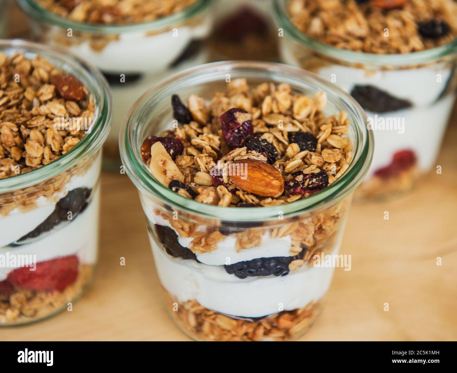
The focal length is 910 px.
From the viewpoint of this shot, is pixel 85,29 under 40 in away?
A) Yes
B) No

A

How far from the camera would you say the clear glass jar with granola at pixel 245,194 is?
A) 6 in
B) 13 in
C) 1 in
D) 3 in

B

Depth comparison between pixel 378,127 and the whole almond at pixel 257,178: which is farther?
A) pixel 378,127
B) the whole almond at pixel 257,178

A

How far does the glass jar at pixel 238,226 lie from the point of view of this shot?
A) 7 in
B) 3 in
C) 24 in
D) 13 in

D

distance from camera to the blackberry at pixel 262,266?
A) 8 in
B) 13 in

B

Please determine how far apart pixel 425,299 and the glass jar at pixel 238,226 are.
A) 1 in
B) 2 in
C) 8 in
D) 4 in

D

